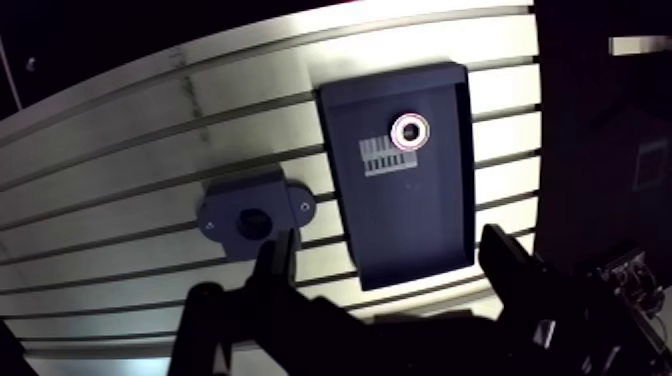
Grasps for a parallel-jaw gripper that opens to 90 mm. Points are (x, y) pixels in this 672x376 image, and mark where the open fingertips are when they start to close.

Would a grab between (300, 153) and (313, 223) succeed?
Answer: No

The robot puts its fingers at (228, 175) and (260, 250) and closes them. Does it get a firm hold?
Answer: Yes

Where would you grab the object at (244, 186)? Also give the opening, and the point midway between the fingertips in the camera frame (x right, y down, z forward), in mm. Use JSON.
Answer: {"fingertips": [[250, 165], [273, 232]], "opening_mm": 74, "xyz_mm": [-56, 8, 362]}

